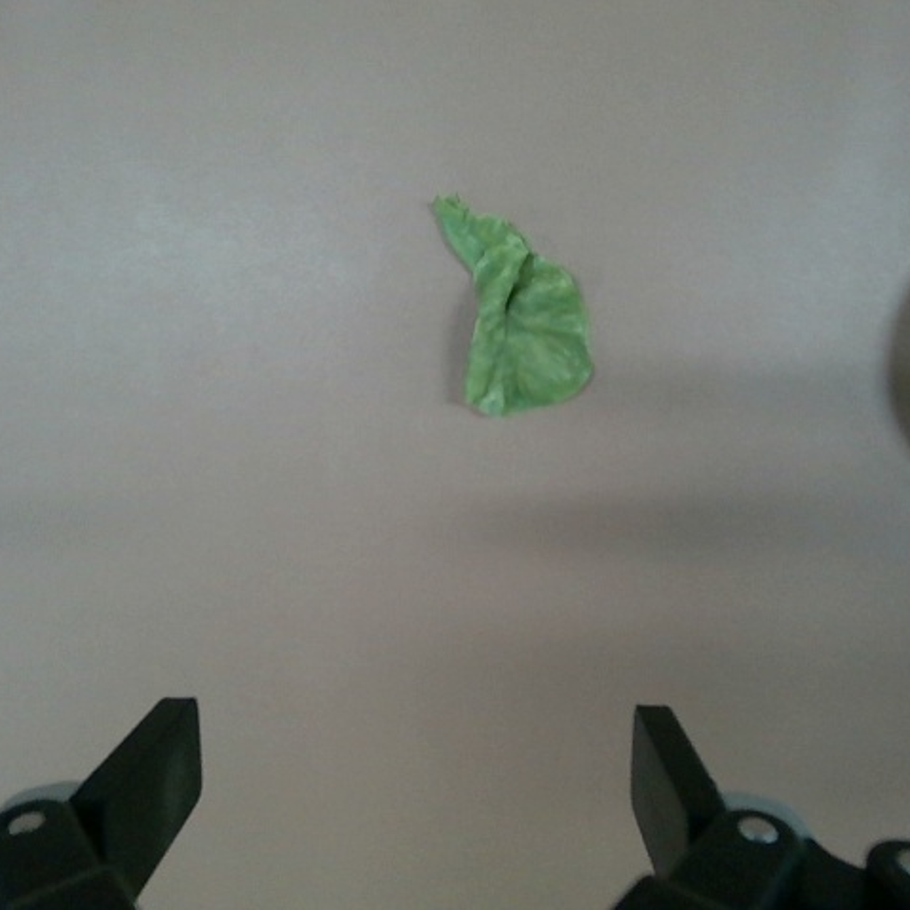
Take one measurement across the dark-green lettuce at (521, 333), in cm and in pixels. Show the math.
Real span ≈ 12.4 cm
Edges: (502, 219), (534, 408)
Span in pixels = √((534 − 502)² + (408 − 219)²) = 192 px
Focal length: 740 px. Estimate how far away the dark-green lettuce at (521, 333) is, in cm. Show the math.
Depth = focal length × real span ÷ span in pixels = 740 × 12.4 ÷ 192 = 47.8 cm
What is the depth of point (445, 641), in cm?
52.7
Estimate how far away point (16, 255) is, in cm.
47.3
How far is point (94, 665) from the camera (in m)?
0.53
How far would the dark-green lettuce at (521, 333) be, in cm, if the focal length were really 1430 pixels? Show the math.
Depth = focal length × real span ÷ span in pixels = 1430 × 12.4 ÷ 192 = 92.4 cm
